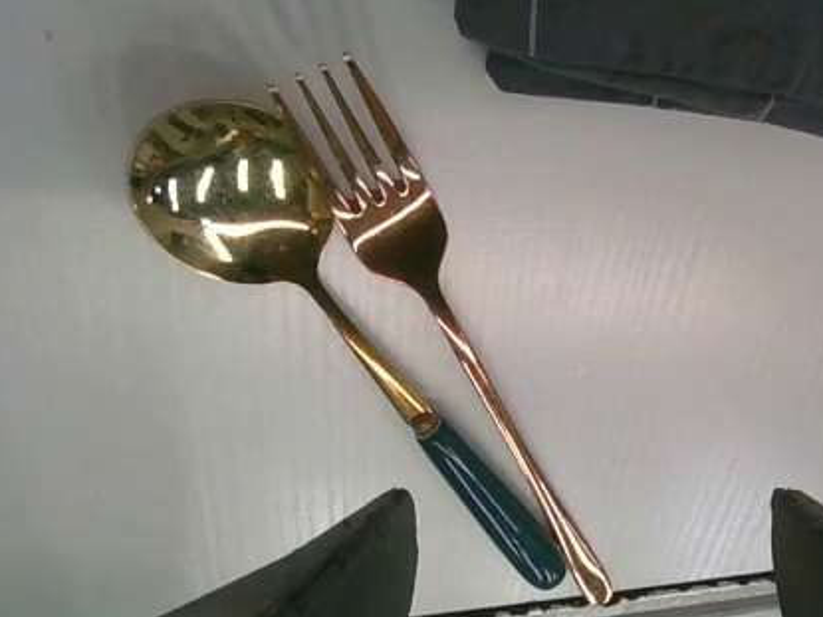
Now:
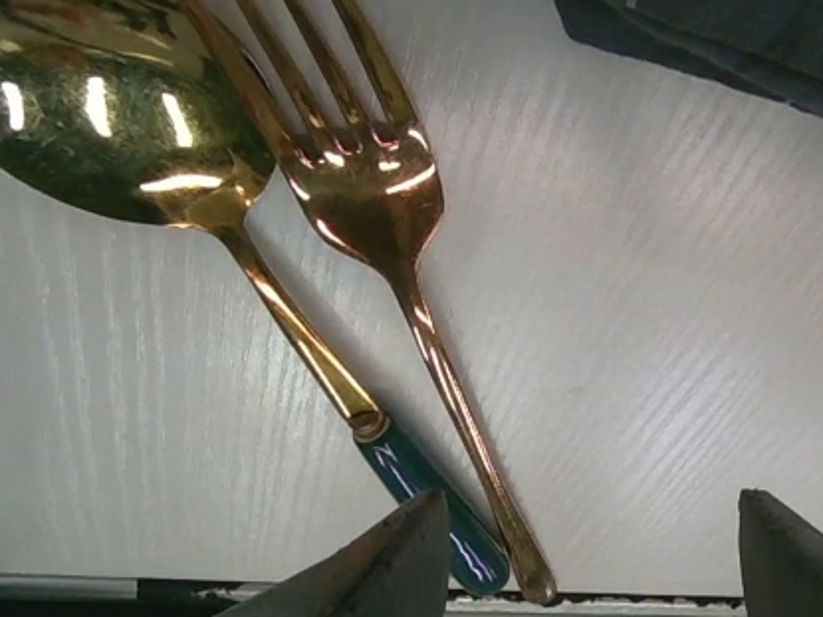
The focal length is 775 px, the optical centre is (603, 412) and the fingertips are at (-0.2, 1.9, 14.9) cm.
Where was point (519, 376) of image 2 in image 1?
[534, 363]
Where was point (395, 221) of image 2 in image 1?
[418, 248]
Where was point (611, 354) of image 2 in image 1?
[600, 331]
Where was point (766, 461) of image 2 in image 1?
[745, 408]
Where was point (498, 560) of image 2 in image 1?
[556, 558]
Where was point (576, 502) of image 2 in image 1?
[605, 483]
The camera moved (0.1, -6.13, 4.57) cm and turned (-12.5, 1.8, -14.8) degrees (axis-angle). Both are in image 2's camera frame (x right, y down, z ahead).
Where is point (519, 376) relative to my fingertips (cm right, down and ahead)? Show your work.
Match in image 1: (534, 363)
Lens distortion: small
Without the rotation = (534, 363) rotated by (12.5, -1.8, 14.8) degrees = (544, 169)
Parallax in y = 169 - 376 = -207 px
Pixels from centre = 169 - 412 = -243 px
Depth = (focal length * move down - pixels from centre * move ahead) / parallax = (775 * (-6.13) - (-243) * 4.57) / (-207) = (-4750.75 - (-1110.51)) / (-207) = -3640.24 / (-207) = 17.6 cm
Right of the camera = (x - centre x) * depth / focal length = (519 - 603) * 17.6 / 775 = -1.9 cm
Down from the camera = (y - centre y) * depth / focal length = (376 - 412) * 17.6 / 775 = -0.8 cm
From the fingertips = (right, down, depth) - fingertips = (-1.9, -0.8, 17.6) - (-0.2, 1.9, 14.9) = (-1.7, -2.7, 2.7) cm
Between the fingers? no
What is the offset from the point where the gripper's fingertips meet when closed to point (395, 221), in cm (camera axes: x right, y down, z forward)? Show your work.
Match in image 1: (418, 248)
Lens distortion: small
Without the rotation = (418, 248) rotated by (12.5, -1.8, 14.8) degrees = (452, 9)
Parallax in y = 9 - 221 = -212 px
Pixels from centre = 9 - 412 = -403 px
Depth = (focal length * move down - pixels from centre * move ahead) / parallax = (775 * (-6.13) - (-403) * 4.57) / (-212) = (-4750.75 - (-1841.71)) / (-212) = -2909.04 / (-212) = 13.7 cm
Right of the camera = (x - centre x) * depth / focal length = (395 - 603) * 13.7 / 775 = -3.7 cm
Down from the camera = (y - centre y) * depth / focal length = (221 - 412) * 13.7 / 775 = -3.4 cm
From the fingertips = (right, down, depth) - fingertips = (-3.7, -3.4, 13.7) - (-0.2, 1.9, 14.9) = (-3.5, -5.3, -1.2) cm
Between the fingers? no
